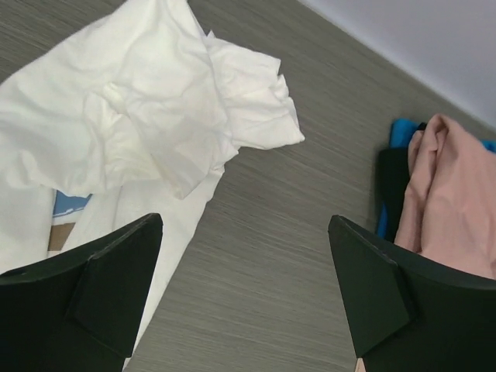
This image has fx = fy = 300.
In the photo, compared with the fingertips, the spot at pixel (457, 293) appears lower.
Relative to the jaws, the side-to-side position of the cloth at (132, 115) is 10.8 cm left.
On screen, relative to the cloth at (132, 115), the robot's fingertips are lower.
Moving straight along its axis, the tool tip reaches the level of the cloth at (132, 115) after 15.1 cm.
